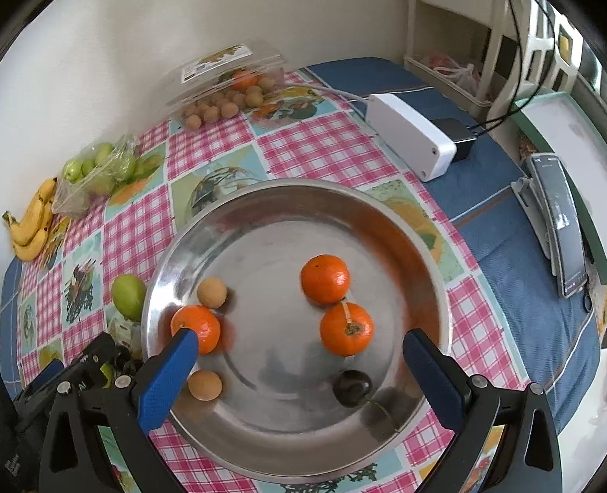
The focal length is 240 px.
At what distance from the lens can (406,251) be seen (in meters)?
0.17

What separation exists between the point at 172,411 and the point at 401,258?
211 millimetres

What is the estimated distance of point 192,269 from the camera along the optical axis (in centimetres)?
19.9

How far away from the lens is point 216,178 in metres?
0.26

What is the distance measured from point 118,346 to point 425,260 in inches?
11.06

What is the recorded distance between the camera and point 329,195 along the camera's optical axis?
19.4cm

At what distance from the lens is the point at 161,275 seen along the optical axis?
0.18 m

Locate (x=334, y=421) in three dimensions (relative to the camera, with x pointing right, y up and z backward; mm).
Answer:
(24, -128, -142)

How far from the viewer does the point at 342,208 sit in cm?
19.5

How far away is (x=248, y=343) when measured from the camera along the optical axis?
0.583 feet

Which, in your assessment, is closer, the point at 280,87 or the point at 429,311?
the point at 429,311

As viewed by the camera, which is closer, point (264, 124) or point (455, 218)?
point (455, 218)

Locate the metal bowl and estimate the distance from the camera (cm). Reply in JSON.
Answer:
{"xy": [261, 195], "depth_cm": 20.2}

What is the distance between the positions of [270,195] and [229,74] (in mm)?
194

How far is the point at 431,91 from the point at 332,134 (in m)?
0.24

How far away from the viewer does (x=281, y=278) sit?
199 mm

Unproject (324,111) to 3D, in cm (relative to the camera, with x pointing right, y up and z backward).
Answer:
(2.8, 18.1, -28.4)
